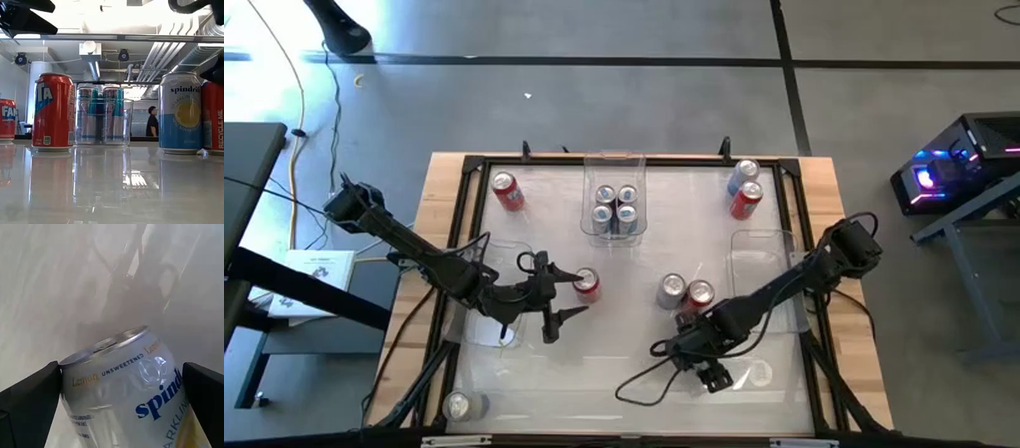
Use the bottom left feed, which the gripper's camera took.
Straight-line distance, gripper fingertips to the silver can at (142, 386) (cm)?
2.3
